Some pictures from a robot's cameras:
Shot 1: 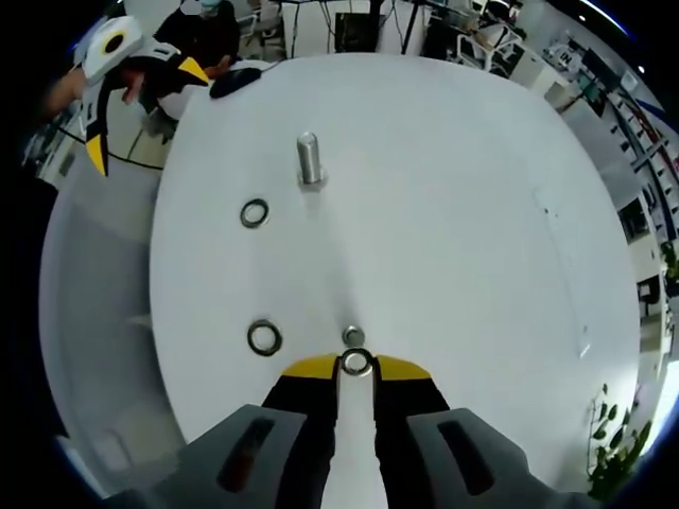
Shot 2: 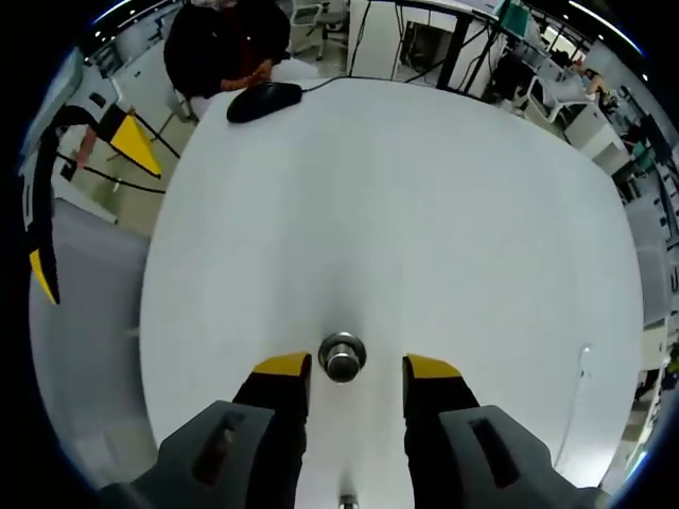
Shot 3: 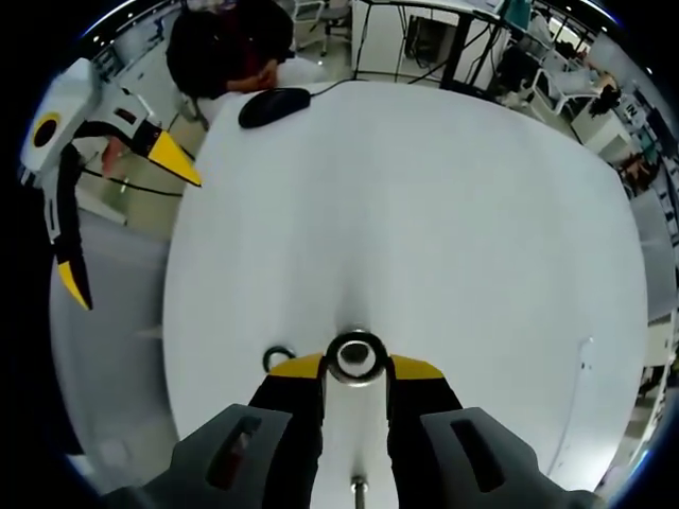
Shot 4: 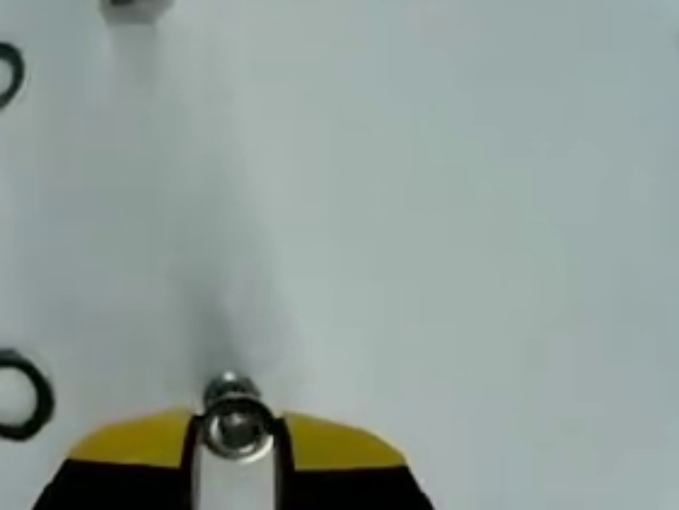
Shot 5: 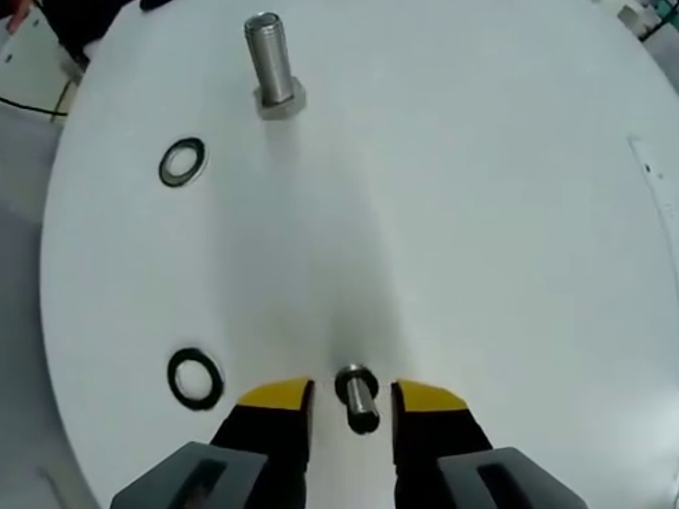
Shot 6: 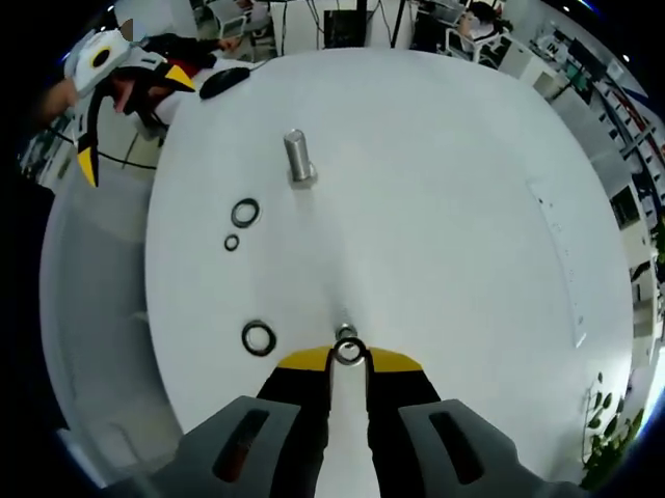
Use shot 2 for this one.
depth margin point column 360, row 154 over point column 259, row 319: 5.2 cm
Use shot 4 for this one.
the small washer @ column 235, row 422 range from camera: 12.1 cm
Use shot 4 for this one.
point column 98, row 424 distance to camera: 16.1 cm
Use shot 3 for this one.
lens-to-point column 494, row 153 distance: 24.6 cm
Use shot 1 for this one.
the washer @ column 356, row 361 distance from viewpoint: 11.9 cm
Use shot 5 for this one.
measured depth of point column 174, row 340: 13.4 cm
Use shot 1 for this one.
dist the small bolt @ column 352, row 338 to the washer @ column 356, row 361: 7.4 cm
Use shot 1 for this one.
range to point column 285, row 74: 31.7 cm
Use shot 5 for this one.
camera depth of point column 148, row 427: 12.2 cm
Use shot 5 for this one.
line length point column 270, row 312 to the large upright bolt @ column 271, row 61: 12.8 cm
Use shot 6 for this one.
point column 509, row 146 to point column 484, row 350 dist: 33.6 cm
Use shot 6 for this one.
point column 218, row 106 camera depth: 27.8 cm
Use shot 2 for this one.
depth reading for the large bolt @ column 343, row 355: 10.8 cm
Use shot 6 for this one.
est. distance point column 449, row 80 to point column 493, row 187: 29.9 cm
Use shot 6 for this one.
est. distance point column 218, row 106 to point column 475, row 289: 46.8 cm
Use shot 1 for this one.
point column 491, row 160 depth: 27.3 cm
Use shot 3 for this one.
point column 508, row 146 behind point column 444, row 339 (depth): 6.5 cm
